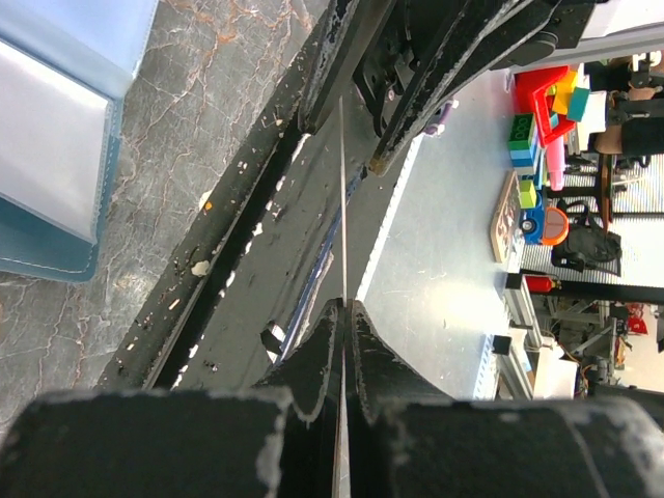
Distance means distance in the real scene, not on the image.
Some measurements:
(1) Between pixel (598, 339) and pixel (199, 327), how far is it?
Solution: 476.7 centimeters
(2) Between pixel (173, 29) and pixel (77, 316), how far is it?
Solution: 13.3 centimeters
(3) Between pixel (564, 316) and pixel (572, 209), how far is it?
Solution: 125.5 centimeters
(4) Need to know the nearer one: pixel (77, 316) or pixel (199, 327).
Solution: pixel (77, 316)
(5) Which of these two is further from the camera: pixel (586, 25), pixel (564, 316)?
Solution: pixel (564, 316)
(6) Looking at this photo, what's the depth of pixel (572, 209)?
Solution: 368.4 centimeters
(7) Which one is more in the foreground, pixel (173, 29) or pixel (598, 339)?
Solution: pixel (173, 29)
